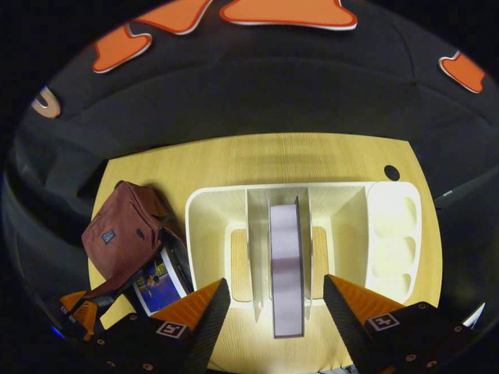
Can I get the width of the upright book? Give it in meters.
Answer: About 0.029 m.
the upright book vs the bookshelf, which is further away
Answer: The bookshelf.
